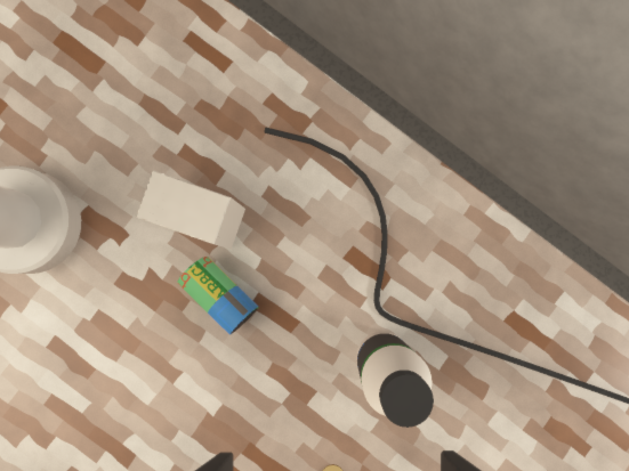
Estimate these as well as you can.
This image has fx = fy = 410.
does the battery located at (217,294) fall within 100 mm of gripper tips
No
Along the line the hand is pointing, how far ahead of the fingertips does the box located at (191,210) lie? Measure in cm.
19.6 cm
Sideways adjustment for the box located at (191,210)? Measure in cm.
Left: 11.1 cm
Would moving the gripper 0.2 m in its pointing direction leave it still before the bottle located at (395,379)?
No
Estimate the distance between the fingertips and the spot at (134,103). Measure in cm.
37.1 cm
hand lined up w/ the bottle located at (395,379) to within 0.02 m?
No
